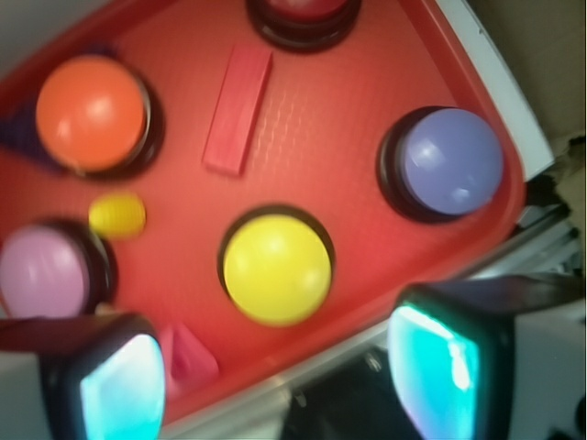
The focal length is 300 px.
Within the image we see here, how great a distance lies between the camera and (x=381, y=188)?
8.87 inches

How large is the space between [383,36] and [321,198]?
13.4 centimetres

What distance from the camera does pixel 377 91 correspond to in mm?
224

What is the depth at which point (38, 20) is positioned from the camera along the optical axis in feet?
0.716

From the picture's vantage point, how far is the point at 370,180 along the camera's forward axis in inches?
8.98

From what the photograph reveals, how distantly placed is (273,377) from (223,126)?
19.2cm

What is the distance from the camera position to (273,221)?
0.199m

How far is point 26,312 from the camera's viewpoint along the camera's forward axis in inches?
8.11

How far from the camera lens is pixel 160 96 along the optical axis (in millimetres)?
226

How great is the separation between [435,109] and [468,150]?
36mm

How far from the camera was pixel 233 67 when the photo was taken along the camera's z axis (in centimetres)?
21.4

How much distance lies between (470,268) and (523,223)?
59 mm

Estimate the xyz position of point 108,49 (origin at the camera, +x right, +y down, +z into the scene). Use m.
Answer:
(-0.134, -0.138, 0.225)

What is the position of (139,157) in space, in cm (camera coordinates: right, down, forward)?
(-10.1, -4.9, 21.6)

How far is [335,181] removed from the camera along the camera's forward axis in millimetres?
228

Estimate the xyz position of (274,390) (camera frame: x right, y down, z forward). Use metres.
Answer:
(-0.003, 0.130, 0.232)

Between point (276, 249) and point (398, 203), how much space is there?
97 millimetres

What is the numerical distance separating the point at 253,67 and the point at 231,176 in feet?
0.262
